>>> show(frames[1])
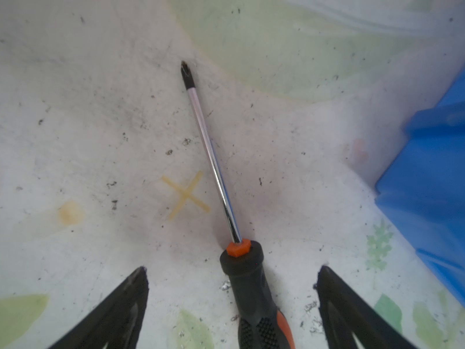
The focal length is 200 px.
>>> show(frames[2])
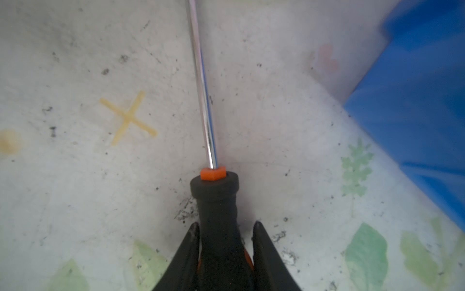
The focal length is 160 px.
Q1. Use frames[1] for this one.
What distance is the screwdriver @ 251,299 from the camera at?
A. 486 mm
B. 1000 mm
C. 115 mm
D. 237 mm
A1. C

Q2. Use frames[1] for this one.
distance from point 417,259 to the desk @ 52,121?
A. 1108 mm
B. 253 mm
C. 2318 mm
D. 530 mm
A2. B

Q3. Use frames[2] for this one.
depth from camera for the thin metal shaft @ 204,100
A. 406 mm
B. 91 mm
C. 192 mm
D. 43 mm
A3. B

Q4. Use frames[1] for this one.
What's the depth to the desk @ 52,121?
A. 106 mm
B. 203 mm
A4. A

